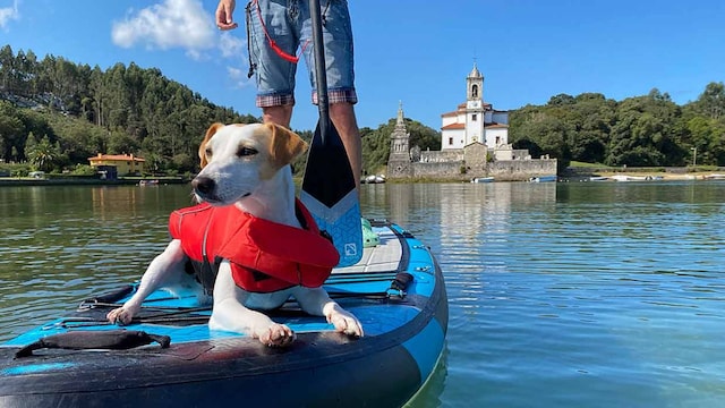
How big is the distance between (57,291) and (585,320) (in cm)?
641

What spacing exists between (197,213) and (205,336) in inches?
34.1

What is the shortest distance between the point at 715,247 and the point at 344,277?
9.20m

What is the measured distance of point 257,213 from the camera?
2.67 m

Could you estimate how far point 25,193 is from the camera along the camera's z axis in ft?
134

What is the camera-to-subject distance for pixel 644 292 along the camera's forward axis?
6.48m

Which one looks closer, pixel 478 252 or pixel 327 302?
pixel 327 302

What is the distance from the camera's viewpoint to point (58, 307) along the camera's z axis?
6.00m

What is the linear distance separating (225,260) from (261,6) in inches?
114

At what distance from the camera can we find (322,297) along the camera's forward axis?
2875 millimetres

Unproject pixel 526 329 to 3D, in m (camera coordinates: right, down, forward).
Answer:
(1.57, 1.20, 5.05)

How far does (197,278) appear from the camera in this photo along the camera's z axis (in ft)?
10.5

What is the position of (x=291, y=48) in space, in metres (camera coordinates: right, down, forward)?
(-0.64, -1.42, 4.79)

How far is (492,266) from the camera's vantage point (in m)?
8.40

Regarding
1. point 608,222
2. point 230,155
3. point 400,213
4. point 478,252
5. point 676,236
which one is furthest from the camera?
point 400,213

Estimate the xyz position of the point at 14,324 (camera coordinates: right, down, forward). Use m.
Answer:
(-3.53, 1.22, 5.33)

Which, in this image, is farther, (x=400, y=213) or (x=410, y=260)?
(x=400, y=213)

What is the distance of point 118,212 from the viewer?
21406 mm

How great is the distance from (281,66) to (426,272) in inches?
87.0

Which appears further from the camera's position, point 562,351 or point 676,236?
point 676,236

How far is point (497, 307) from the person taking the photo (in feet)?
19.0

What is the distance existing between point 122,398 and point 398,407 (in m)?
1.49

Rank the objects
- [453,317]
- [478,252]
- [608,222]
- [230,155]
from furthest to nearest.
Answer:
[608,222] > [478,252] > [453,317] > [230,155]
